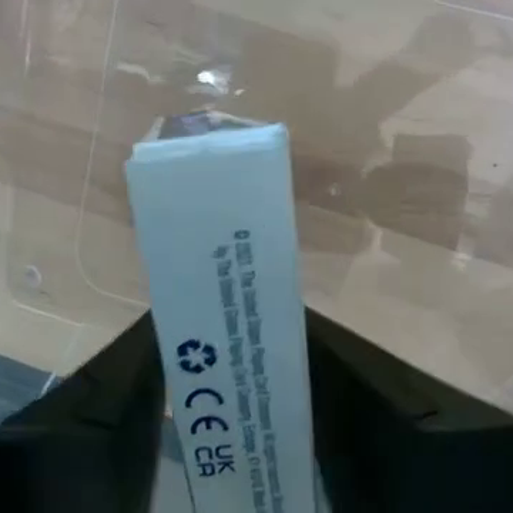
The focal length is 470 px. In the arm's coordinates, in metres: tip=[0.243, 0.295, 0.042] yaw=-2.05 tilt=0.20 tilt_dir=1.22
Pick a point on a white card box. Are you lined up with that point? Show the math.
White card box: at (217, 271)
Going straight down, the gripper lands at: (238, 332)
Offset right in the picture ≈ -0.001 m
Offset up in the picture ≈ 0.029 m
Picture right, in the arm's axes = (cos(yaw), sin(yaw)) = (cos(-2.05), sin(-2.05)) = (-0.461, -0.887)
Picture up, in the arm's axes = (-sin(yaw), cos(yaw)) = (0.887, -0.461)
Move = offset right · picture right + offset up · picture up = -0.001 · (-0.461, -0.887) + 0.029 · (0.887, -0.461) = (0.026, -0.012) m
New position = tip + move = (0.243, 0.295) + (0.026, -0.012) = (0.269, 0.283) m
Distance to move = √(0.026² + (-0.012)²) = 0.029 m
Lined up (within 0.02 m)? 0.029 ≥ 0.02, so no
